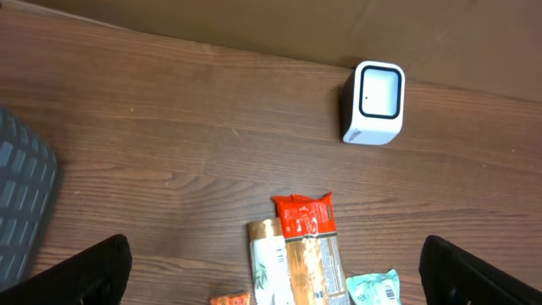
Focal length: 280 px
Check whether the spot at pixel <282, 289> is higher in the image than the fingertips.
No.
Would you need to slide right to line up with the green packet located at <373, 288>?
yes
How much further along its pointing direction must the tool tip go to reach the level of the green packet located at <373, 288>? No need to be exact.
8 inches.
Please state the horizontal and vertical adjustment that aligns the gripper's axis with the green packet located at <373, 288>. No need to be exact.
Right 6 inches, down 12 inches.
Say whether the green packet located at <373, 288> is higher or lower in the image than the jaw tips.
Lower.
